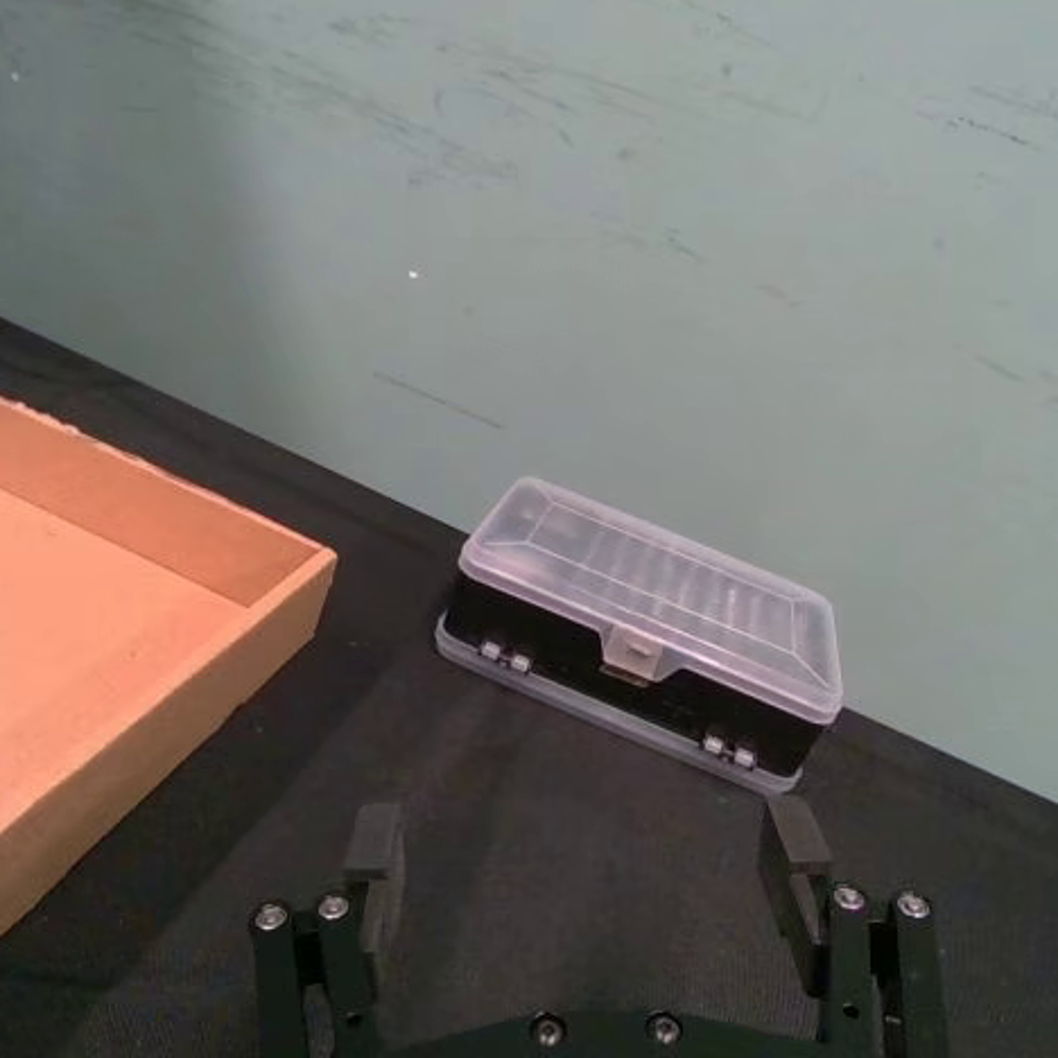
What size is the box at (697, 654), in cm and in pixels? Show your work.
True size ≈ 15.3 cm
Endpoints: (462, 556), (837, 713)
Size in the image = √((837 − 462)² + (713 − 556)²) = 407 px
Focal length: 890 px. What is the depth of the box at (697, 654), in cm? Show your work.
Distance from the camera = focal length × true size / size in the image = 890 × 15.3 / 407 = 33.5 cm
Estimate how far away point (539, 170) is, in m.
0.645
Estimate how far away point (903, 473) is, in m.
0.632
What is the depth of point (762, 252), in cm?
61.2
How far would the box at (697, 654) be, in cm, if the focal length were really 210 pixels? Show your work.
Distance from the camera = focal length × true size / size in the image = 210 × 15.3 / 407 = 7.9 cm
